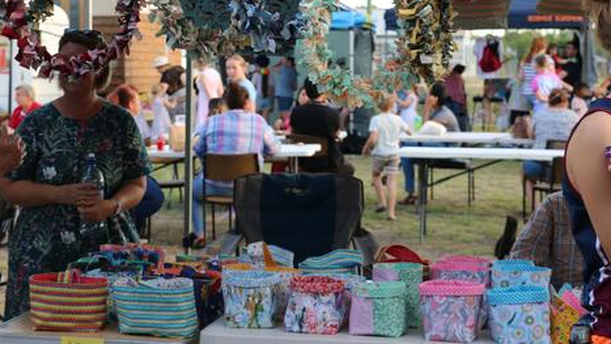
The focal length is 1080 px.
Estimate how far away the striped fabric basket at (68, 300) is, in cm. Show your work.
Endpoints: (29, 300), (108, 300)
Physical size: about 22.9 cm
Size in the image = 108 - 29 = 79 px
Depth = focal length * physical size / size in the image = 1080 * 22.9 / 79 = 313.1 cm
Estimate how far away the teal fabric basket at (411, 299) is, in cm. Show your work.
Endpoints: (408, 262), (408, 327)
Physical size: about 19.0 cm
Size in the image = 327 - 262 = 65 px
Depth = focal length * physical size / size in the image = 1080 * 19.0 / 65 = 315.7 cm
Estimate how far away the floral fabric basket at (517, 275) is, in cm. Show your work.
Endpoints: (490, 274), (551, 272)
Physical size: about 17.1 cm
Size in the image = sqrt((551 - 490)^2 + (274 - 272)^2) = 61 px
Depth = focal length * physical size / size in the image = 1080 * 17.1 / 61 = 302.8 cm
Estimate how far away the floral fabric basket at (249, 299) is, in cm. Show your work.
Endpoints: (223, 298), (284, 298)
Physical size: about 17.1 cm
Size in the image = 284 - 223 = 61 px
Depth = focal length * physical size / size in the image = 1080 * 17.1 / 61 = 302.8 cm
